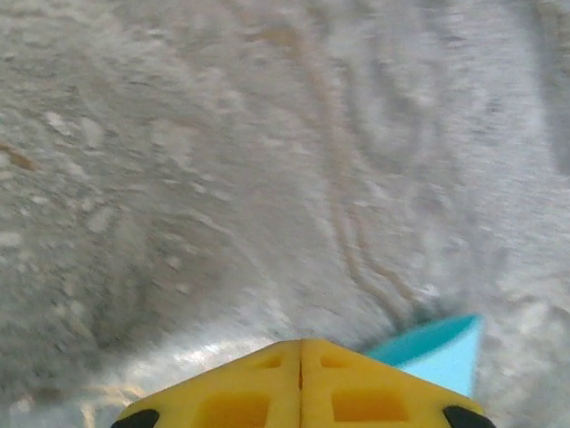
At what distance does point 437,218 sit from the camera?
143 mm

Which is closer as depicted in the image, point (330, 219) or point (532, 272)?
point (330, 219)

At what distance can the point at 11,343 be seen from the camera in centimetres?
8.3

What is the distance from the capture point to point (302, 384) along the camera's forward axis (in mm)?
71

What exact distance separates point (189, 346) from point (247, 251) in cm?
2.6

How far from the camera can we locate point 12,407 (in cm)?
8.6

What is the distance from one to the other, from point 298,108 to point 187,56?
29 mm

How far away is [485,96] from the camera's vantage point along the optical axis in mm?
142

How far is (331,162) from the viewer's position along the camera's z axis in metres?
0.114

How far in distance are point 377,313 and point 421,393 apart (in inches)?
2.84

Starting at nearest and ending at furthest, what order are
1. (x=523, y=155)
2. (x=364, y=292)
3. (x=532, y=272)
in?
(x=364, y=292)
(x=523, y=155)
(x=532, y=272)

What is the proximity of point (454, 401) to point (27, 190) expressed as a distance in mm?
79

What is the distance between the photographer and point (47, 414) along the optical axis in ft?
0.296

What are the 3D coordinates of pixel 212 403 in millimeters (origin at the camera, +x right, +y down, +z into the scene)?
(-11, 30, 71)

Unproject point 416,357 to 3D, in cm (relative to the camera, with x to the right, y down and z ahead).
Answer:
(4.1, 4.4, 13.7)

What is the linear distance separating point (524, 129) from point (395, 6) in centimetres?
7.9

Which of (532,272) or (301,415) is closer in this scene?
(301,415)

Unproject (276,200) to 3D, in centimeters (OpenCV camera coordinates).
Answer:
(-0.2, -0.3, 10.7)

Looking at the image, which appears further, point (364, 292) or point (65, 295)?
point (364, 292)

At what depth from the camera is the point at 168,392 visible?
0.227ft

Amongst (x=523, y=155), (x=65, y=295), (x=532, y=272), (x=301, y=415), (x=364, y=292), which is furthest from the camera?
(x=532, y=272)

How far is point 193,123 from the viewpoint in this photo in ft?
0.300

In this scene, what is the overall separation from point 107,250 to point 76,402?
0.033 metres
